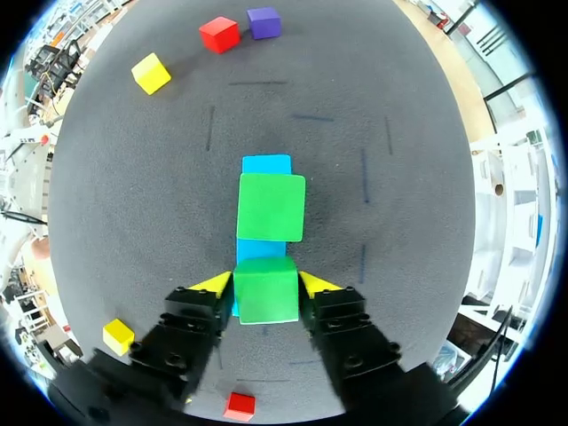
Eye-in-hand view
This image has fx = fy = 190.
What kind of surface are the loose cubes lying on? A dark grey tabletop
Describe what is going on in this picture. A black gripper with yellow tips is holding a green block over a dark grey table, next to another green block and some blue pieces. Red, yellow and purple cubes are scattered around the table. A cluttered room with equipment and white furniture is visible around the edges.
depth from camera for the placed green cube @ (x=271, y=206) 3.3 inches
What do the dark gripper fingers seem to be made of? Black plastic or metal
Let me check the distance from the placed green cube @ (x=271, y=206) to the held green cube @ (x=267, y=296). 1.7 inches
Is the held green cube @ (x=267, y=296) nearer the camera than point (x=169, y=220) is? yes
